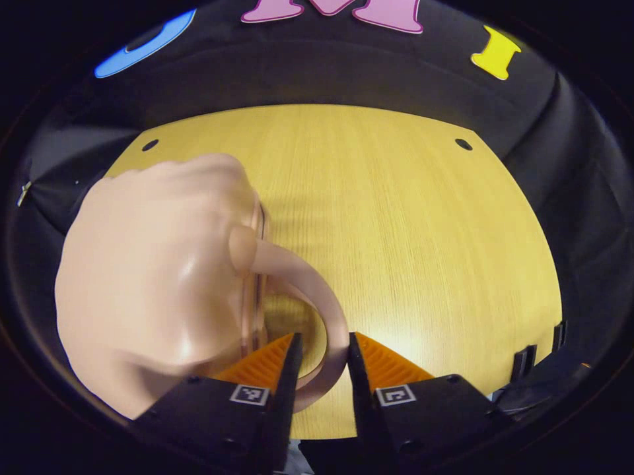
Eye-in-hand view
how far behind the surface at (160, 293), depth-wise, is the surface at (279, 327)? Use metres. Leave out the unit. 0.121
Is the surface at (273, 363) or the surface at (300, 252) the nearer one? surface at (273, 363)
Does the surface at (169, 291) lie beyond 0.13 m of the camera? Return a boolean. false
how far between the surface at (331, 393) and the surface at (300, 252)
Use metres. Leave out the unit. 0.195
